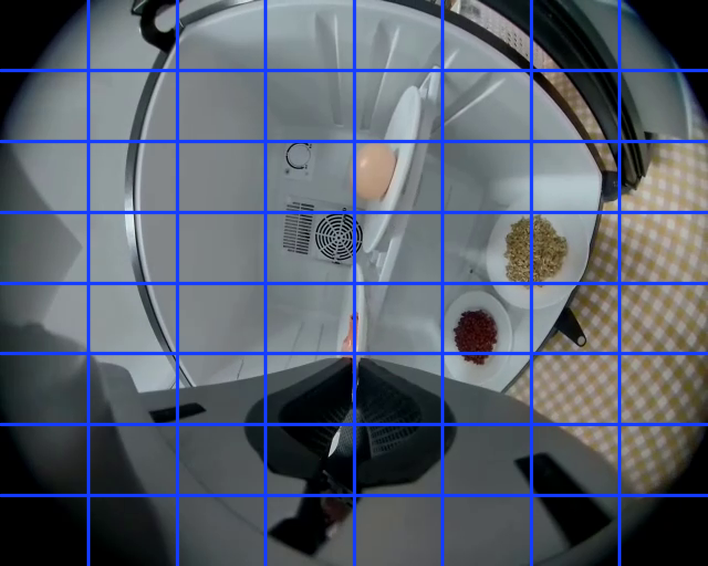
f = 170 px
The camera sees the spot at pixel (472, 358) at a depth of 22.4 cm.
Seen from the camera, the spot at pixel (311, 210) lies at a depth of 26.3 cm.
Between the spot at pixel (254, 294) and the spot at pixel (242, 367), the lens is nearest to the spot at pixel (242, 367).
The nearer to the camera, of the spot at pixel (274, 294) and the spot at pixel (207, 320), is the spot at pixel (207, 320).
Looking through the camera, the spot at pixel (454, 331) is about 28.1 cm away.
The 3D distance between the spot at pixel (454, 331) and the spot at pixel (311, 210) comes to 33.6 cm.
